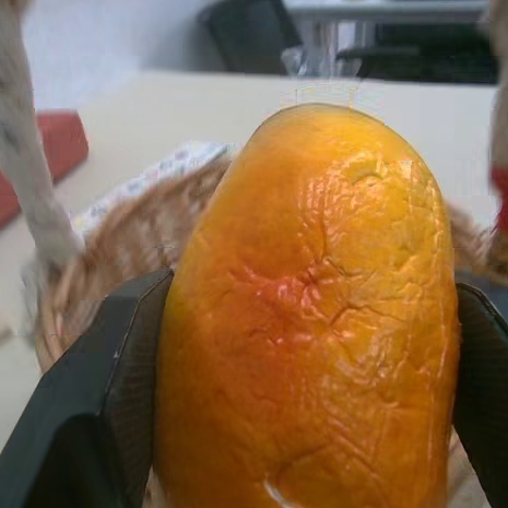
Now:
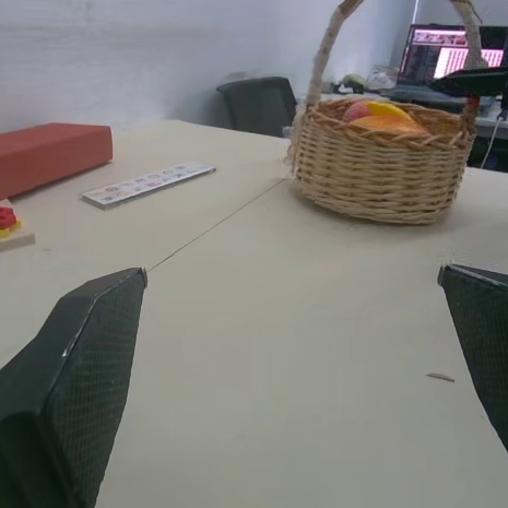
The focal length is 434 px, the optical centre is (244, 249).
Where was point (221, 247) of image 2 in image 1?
hidden
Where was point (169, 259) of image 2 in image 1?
hidden
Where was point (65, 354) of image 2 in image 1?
on the gripper
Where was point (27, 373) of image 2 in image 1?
on the gripper
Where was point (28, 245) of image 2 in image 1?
[3, 344]
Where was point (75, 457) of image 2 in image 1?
on the gripper
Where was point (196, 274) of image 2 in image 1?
hidden
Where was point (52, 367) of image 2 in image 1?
on the gripper
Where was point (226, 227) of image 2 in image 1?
hidden
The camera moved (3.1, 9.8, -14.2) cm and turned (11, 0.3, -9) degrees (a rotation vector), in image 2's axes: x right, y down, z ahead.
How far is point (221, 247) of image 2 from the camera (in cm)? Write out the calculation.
Same point in image 1: hidden, so can't triangulate
Estimated depth ~ 42.0 cm
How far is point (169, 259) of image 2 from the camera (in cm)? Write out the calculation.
Same point in image 1: hidden, so can't triangulate
Estimated depth ~ 39.5 cm
